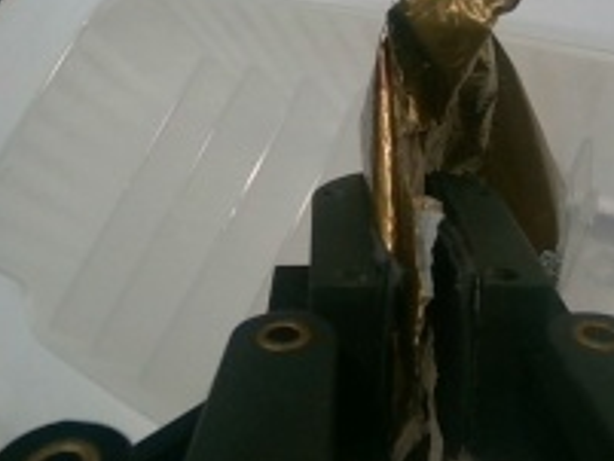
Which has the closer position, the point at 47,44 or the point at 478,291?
the point at 478,291

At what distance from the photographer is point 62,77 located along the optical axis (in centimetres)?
27.1

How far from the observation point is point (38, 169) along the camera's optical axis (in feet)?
0.90

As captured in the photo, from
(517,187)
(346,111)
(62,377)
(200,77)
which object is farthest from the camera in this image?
(62,377)

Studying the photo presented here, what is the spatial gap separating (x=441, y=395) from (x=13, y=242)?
230mm

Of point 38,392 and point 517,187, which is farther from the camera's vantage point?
point 38,392

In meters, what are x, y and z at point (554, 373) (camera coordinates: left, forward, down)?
(-0.025, 0.067, 0.015)

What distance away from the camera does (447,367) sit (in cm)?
8.4

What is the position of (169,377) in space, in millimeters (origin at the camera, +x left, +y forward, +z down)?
(52, 259, 55)

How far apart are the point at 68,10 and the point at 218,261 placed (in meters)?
0.28

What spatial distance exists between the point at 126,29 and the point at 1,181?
0.08 metres

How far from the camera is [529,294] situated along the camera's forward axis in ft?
0.25

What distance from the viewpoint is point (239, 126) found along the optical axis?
0.27 meters

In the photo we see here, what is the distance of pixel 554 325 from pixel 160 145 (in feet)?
0.76

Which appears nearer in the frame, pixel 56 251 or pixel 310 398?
pixel 310 398

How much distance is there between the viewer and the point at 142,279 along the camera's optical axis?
27.0cm

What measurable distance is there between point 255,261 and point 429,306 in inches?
6.72

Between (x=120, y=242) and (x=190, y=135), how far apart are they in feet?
0.17

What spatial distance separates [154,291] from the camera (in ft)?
0.87

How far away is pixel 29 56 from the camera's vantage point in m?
0.45

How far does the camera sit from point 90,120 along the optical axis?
282 millimetres

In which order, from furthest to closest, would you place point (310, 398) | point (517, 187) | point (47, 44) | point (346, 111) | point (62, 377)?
point (47, 44), point (62, 377), point (346, 111), point (517, 187), point (310, 398)

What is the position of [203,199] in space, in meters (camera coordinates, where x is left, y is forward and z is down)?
(0.041, 0.266, -0.012)
